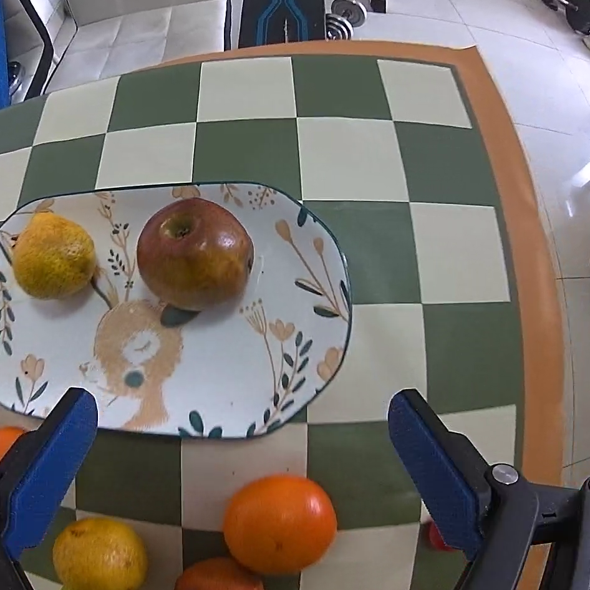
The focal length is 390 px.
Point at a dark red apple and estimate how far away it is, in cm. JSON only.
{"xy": [193, 249], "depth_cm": 19.3}
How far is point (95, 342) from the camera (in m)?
0.245
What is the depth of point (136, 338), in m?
0.243
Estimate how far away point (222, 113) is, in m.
0.287
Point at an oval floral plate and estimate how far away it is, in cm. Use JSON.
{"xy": [231, 370], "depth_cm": 23.1}
